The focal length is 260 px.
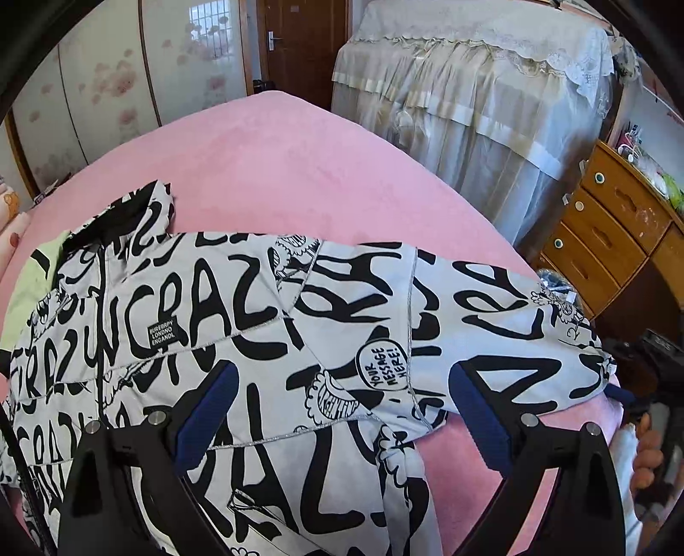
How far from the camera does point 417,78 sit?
0.79m

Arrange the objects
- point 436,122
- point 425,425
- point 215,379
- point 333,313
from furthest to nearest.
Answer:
point 436,122
point 333,313
point 425,425
point 215,379

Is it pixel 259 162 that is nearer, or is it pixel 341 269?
pixel 341 269

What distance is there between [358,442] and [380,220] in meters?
0.27

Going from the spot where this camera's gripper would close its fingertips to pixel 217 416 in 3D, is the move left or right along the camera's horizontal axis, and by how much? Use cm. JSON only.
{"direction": "left", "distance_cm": 4.6}

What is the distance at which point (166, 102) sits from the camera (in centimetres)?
118.8

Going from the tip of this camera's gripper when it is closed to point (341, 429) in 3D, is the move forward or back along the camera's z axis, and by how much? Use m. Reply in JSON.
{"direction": "forward", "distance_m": 0.050}

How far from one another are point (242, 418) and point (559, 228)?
101.4 centimetres

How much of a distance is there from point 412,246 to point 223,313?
22.2cm

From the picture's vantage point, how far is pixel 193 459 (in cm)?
6.1

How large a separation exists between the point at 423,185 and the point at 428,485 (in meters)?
0.42

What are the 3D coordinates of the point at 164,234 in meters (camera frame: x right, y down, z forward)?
(-0.254, -0.080, 0.308)

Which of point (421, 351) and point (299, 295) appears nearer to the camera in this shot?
point (421, 351)

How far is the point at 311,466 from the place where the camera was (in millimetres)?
167

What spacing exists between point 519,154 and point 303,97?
2.37 meters

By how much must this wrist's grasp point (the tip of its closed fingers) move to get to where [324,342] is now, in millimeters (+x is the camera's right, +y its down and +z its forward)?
(-15, 11, 93)

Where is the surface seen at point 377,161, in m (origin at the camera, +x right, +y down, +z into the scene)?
(0.069, -0.246, 0.455)

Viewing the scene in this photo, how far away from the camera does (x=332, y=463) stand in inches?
6.59

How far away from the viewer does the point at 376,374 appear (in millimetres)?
198

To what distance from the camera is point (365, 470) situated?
0.16 m

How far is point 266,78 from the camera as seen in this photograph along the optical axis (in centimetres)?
179.5

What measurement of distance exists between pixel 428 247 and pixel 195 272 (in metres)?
0.29

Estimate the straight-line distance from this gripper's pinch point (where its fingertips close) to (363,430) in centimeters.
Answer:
9.1

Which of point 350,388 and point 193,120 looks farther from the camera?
point 193,120

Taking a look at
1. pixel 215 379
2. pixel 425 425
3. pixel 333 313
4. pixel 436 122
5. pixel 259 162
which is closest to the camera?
pixel 215 379

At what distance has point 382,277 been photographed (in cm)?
27.0

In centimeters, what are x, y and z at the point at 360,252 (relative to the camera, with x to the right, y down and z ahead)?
(2.1, -4.2, 29.7)
